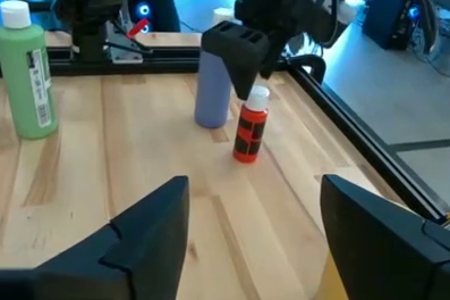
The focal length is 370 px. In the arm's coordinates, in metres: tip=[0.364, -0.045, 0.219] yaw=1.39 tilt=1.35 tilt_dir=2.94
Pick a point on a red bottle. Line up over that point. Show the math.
Red bottle: at (254, 110)
Where the gripper would land: below the picture
Offset right in the picture ~ 0.034 m
Offset up in the picture ~ 0.305 m
Picture right, in the arm's axes = (cos(yaw), sin(yaw)) = (cos(1.39), sin(1.39)) = (0.180, 0.984)
Picture up, in the arm's axes = (-sin(yaw), cos(yaw)) = (-0.984, 0.180)
Move = offset right * picture right + offset up * picture up = 0.034 * (0.180, 0.984) + 0.305 * (-0.984, 0.180) = (-0.294, 0.088) m
New position = tip + move = (0.364, -0.045) + (-0.294, 0.088) = (0.070, 0.043) m
Length of the move = sqrt((-0.294)**2 + 0.088**2) = 0.307 m
Lined up before moving (within 0.02 m)? 0.307 >= 0.02, so no
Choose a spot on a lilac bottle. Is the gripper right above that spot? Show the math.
Lilac bottle: at (213, 78)
Where the gripper would land: below the picture
Offset right in the picture ~ -0.019 m
Offset up in the picture ~ 0.370 m
Picture right, in the arm's axes = (cos(yaw), sin(yaw)) = (cos(1.39), sin(1.39)) = (0.180, 0.984)
Picture up, in the arm's axes = (-sin(yaw), cos(yaw)) = (-0.984, 0.180)
Move = offset right * picture right + offset up * picture up = -0.019 * (0.180, 0.984) + 0.370 * (-0.984, 0.180) = (-0.367, 0.048) m
New position = tip + move = (0.364, -0.045) + (-0.367, 0.048) = (-0.003, 0.003) m
Length of the move = sqrt((-0.367)**2 + 0.048**2) = 0.370 m
Lined up (within 0.02 m)? 0.370 >= 0.02, so no
